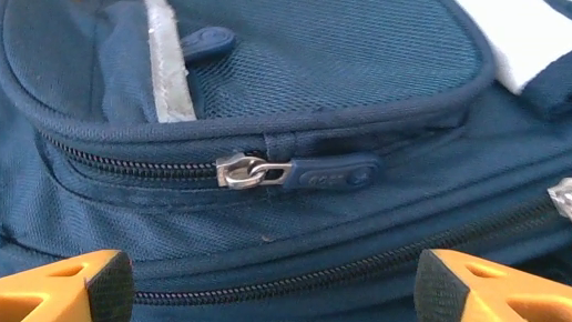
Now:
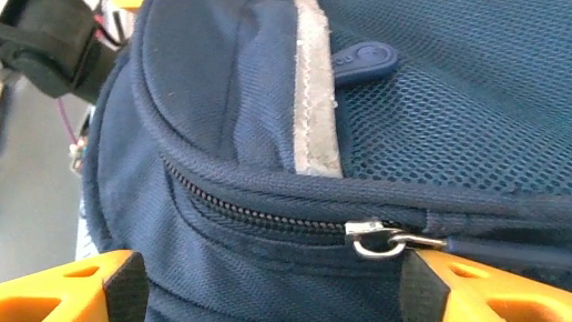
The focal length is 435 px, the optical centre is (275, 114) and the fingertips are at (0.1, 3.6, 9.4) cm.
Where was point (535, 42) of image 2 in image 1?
[339, 12]
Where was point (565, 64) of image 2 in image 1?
[360, 25]
